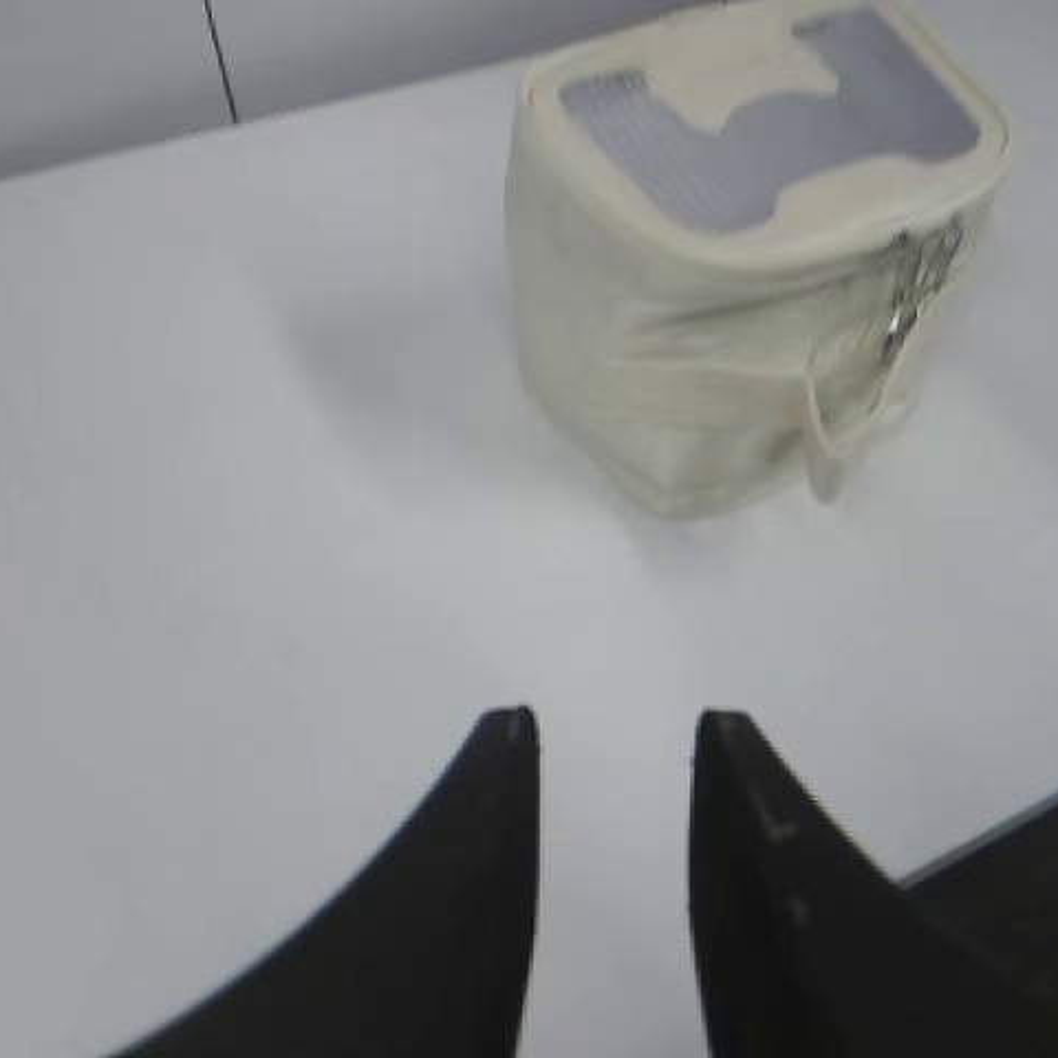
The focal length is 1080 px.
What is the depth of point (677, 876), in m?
0.370
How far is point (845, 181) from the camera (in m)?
0.409
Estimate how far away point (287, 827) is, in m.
0.379
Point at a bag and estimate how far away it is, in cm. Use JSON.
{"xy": [743, 245], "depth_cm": 38.4}
